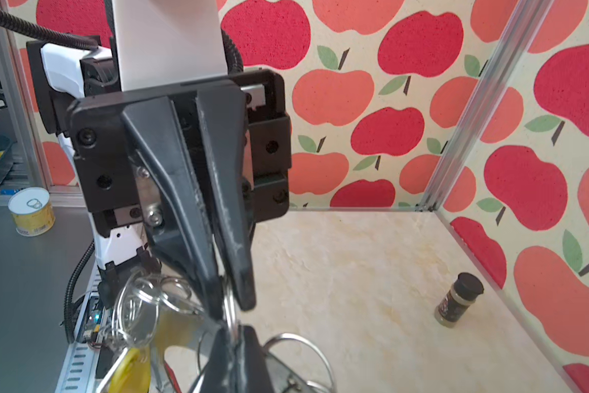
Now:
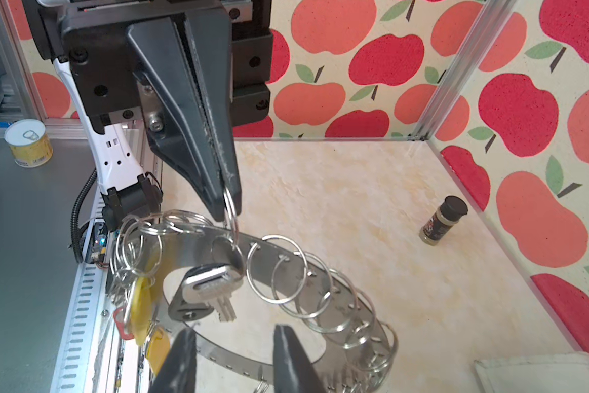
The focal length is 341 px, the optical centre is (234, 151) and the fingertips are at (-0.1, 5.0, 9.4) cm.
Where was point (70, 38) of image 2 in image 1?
[79, 118]
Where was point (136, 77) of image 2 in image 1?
[133, 165]
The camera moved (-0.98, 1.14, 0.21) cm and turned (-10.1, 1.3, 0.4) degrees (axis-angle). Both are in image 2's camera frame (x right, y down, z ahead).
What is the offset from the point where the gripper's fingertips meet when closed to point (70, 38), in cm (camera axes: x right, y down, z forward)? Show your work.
Same point in image 1: (79, 118)
Lens distortion: small, but non-square pixels can throw off triangulation
Depth by eye ≈ 14.0 cm
Right of the camera ≈ -6.8 cm
Down from the camera ≈ -4.3 cm
Offset = (right, down, depth) − fingertips = (-6.8, -4.3, 14.0) − (-0.1, 5.0, 9.4) = (-6.7, -9.3, 4.6) cm
Would closing now pinch that exact spot? no
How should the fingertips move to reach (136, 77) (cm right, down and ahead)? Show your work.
Same point in image 1: (133, 165)
Lens distortion: small, but non-square pixels can throw off triangulation
Depth by eye ≈ 15.5 cm
Right of the camera ≈ -4.4 cm
Down from the camera ≈ -3.1 cm
Offset = (right, down, depth) − fingertips = (-4.4, -3.1, 15.5) − (-0.1, 5.0, 9.4) = (-4.3, -8.1, 6.1) cm
Would closing now pinch that exact spot? no
